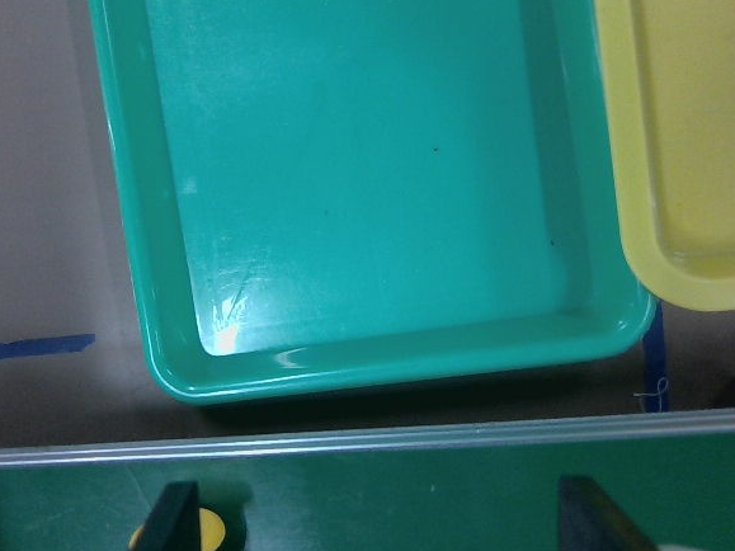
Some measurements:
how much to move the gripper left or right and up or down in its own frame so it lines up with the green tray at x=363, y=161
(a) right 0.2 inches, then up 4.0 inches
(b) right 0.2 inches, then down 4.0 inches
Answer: (a) right 0.2 inches, then up 4.0 inches
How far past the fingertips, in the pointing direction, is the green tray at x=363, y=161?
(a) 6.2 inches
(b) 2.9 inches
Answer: (a) 6.2 inches
